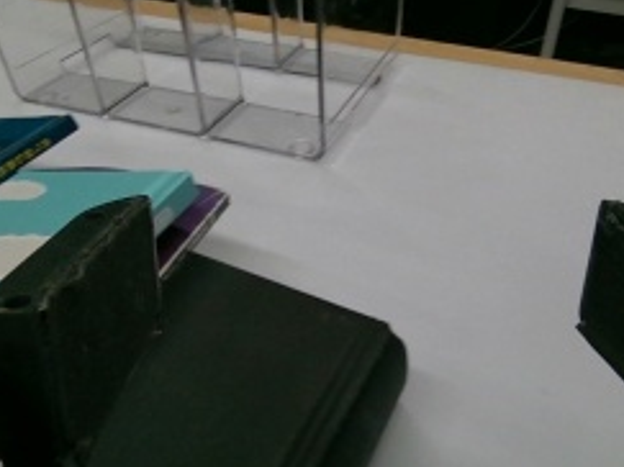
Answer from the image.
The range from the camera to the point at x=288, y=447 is 15.3 cm.
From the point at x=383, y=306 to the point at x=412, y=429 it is 5.6 cm.
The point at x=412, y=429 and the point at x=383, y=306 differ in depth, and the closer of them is the point at x=412, y=429.
